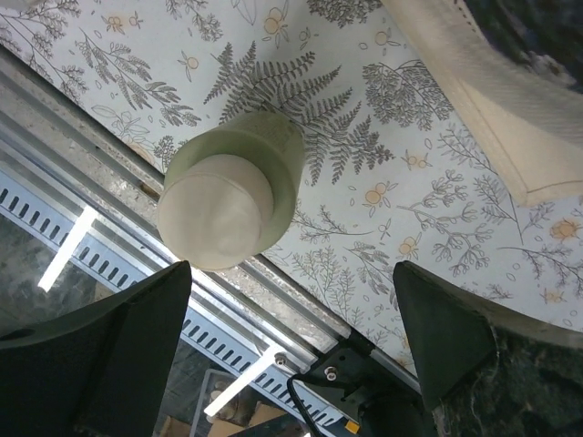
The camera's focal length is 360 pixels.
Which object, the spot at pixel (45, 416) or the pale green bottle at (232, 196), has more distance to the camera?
pale green bottle at (232, 196)
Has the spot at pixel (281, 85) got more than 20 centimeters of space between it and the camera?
Yes.
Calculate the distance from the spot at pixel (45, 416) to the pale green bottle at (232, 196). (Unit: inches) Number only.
3.8
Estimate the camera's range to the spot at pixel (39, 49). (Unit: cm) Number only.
27.8
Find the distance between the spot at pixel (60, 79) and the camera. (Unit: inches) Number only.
11.2
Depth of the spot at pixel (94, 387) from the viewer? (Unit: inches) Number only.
3.1
